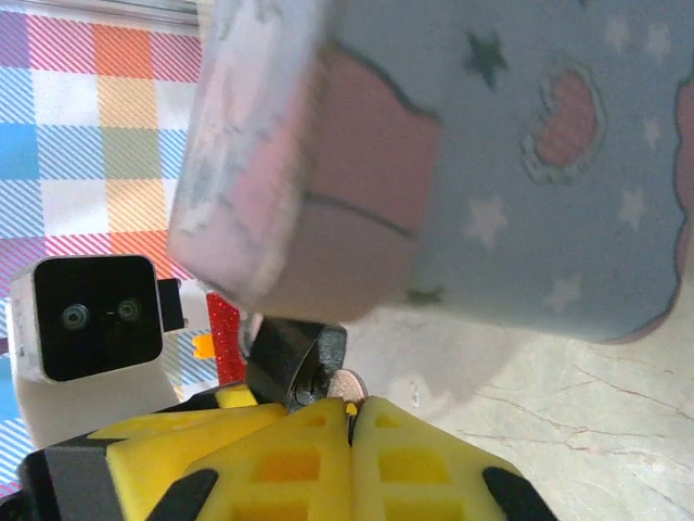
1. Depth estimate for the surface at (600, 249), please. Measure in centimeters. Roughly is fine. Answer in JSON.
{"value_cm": 9}
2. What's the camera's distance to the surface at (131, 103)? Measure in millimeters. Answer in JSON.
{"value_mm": 689}
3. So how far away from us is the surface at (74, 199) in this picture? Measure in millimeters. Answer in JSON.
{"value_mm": 646}
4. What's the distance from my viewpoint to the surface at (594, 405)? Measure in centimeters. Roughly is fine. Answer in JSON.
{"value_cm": 12}
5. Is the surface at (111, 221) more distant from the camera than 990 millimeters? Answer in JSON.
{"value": false}
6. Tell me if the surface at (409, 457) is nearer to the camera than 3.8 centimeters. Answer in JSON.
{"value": false}
